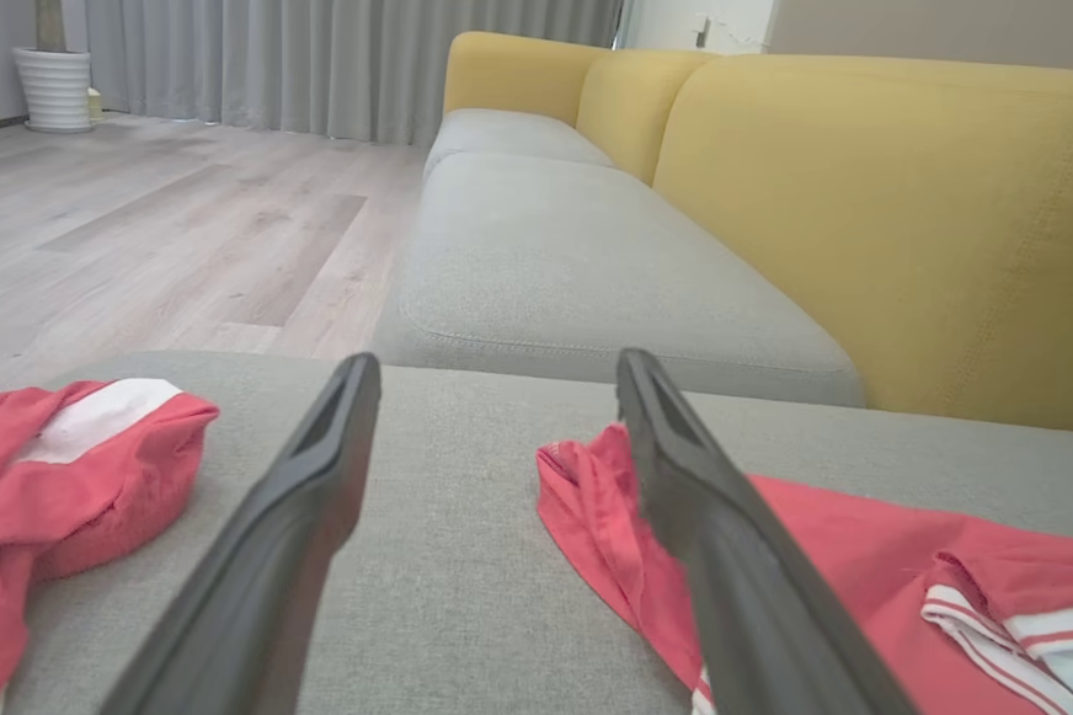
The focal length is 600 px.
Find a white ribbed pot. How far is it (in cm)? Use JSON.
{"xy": [53, 71], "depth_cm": 274.6}
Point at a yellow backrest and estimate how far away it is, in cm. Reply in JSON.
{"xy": [1004, 215], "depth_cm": 58.2}
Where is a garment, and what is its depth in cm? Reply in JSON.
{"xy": [20, 486], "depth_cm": 24.9}
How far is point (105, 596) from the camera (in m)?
0.25
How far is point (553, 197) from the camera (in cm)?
110.0
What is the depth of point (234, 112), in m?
3.60
